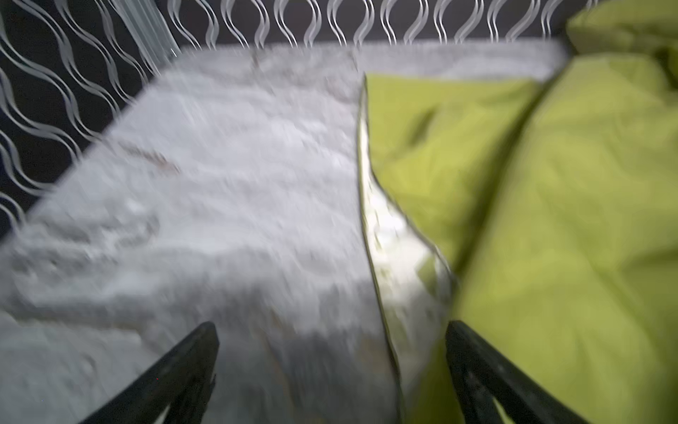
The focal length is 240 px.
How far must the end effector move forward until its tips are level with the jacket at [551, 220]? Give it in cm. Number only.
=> 4.8
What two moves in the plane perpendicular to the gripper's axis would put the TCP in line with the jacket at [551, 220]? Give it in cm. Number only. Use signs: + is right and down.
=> (+12.0, -2.0)
